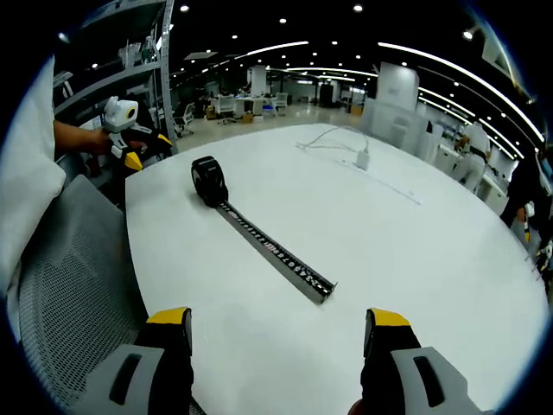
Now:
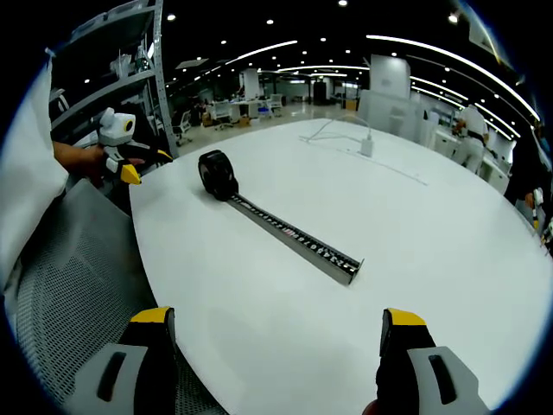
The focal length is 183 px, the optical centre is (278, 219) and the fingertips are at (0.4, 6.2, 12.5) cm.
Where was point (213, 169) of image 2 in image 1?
[204, 175]
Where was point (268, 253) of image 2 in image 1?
[248, 266]
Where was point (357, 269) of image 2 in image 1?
[330, 291]
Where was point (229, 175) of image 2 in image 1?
[219, 182]
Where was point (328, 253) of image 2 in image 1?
[305, 272]
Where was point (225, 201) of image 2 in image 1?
[214, 207]
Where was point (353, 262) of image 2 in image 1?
[327, 283]
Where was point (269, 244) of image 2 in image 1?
[250, 256]
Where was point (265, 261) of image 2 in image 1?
[245, 273]
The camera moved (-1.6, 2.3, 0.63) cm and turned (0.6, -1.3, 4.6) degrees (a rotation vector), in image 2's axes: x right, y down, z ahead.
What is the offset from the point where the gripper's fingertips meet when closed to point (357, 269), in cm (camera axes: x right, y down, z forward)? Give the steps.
Match in image 1: (330, 291)
Lens distortion: too large to triangulate
Depth by eye ~ 18.2 cm
Right of the camera ~ 8.5 cm
Down from the camera ~ 5.4 cm
Offset = (right, down, depth) - fingertips = (8.5, 5.4, 18.2) - (0.4, 6.2, 12.5) = (8.1, -0.8, 5.7) cm
Between the fingers? no
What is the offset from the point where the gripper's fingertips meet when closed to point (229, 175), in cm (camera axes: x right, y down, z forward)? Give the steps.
Match in image 1: (219, 182)
Lens distortion: small
Without the rotation = (219, 182) rotated by (-0.6, 1.3, -4.6) degrees = (221, 189)
Disparity in y = 189 - 175 = 14 px
Pixels from centre = 189 - 219 = -30 px
Depth = (focal length * move down - pixels from centre * move ahead) / disparity = (183 * 2.3 - (-30) * 0.63) / 14 = (420.9 - (-18.9)) / 14 = 439.8 / 14 = 31.4 cm
Right of the camera ~ -8.9 cm
Down from the camera ~ -8.0 cm
Offset = (right, down, depth) - fingertips = (-8.9, -8.0, 31.4) - (0.4, 6.2, 12.5) = (-9.3, -14.2, 18.9) cm
Between the fingers? no
